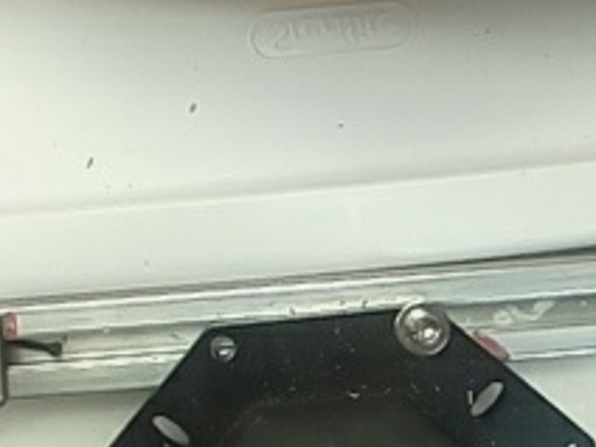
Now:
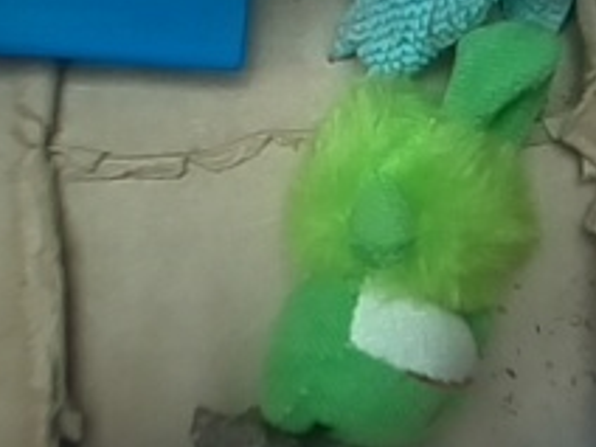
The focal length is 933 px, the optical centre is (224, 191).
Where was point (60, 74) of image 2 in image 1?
out of view
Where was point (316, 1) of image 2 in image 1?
out of view
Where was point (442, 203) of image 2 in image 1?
out of view
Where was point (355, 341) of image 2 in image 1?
out of view
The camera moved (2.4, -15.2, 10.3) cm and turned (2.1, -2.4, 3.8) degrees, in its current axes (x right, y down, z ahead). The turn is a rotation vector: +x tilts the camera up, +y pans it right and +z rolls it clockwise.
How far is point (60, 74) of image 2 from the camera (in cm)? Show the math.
Same point in image 1: out of view, so can't triangulate
Estimated depth ≈ 18.5 cm
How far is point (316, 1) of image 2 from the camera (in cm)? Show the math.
Same point in image 1: out of view, so can't triangulate
Estimated depth ≈ 18.5 cm
